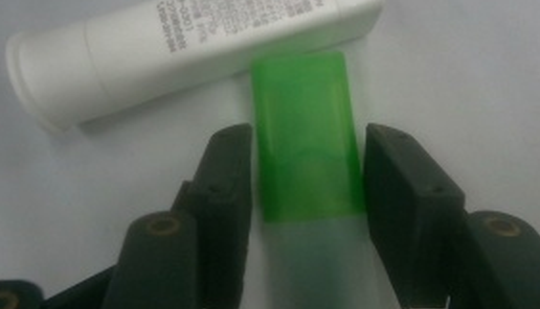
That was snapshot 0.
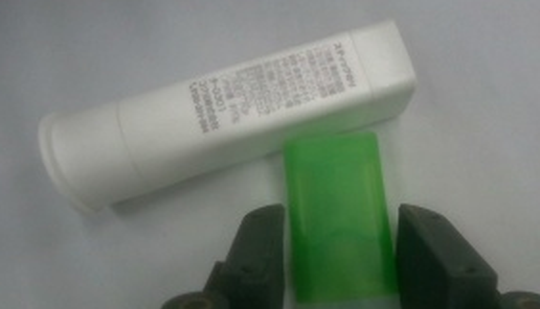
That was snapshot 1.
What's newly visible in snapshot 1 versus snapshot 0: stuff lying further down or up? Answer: Up
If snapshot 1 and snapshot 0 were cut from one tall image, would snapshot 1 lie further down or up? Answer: Up
